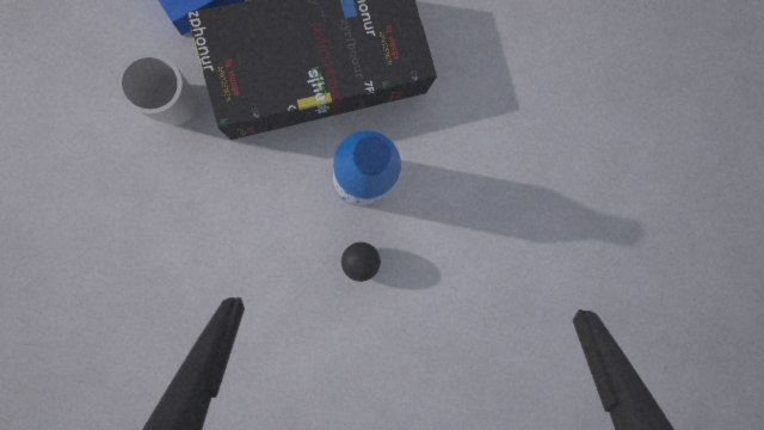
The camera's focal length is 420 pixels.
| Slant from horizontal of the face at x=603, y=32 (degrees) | 0 |
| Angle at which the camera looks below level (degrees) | 82 |
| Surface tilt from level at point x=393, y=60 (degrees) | 0 |
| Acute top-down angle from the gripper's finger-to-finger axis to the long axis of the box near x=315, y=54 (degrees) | 18 |
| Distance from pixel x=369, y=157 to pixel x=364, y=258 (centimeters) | 13.4 |
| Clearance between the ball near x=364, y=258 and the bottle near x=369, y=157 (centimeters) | 4.0 |
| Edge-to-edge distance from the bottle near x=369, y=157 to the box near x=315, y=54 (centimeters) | 4.7 |
